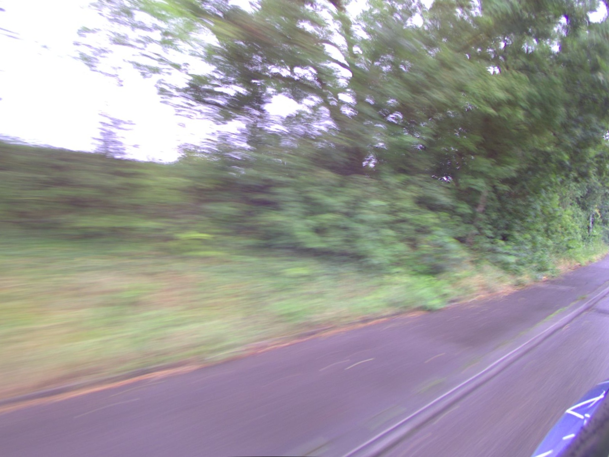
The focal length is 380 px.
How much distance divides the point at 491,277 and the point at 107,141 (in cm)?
836

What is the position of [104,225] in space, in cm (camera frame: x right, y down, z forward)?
(-225, -3, 409)

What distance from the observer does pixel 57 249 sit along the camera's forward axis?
405 cm

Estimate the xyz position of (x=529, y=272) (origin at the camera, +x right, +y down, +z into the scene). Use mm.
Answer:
(5868, 1117, 10424)

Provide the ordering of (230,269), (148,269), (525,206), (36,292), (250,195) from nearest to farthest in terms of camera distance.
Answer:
(36,292) → (148,269) → (230,269) → (250,195) → (525,206)

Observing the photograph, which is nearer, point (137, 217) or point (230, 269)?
point (137, 217)

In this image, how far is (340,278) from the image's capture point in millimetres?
6319

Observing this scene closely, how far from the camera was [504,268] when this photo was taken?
9687 mm

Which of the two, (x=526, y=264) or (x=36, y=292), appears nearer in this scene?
(x=36, y=292)

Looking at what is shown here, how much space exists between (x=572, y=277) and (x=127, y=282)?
40.5 ft

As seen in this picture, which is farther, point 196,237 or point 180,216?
point 180,216

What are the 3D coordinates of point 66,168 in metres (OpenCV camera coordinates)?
(-2.80, -0.68, 4.24)

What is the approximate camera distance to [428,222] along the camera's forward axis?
8.19m

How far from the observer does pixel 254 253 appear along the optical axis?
18.7 ft

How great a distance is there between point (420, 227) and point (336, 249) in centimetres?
358

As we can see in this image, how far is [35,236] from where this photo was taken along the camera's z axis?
4.36 m

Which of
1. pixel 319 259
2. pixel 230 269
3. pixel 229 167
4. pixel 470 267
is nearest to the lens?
pixel 230 269

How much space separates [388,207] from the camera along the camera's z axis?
737 centimetres

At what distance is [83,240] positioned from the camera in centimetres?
447

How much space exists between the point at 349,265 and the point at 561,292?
17.7ft

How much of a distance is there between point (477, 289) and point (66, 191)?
718 centimetres

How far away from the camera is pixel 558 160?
12.6 metres

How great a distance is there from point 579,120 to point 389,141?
20.2 feet
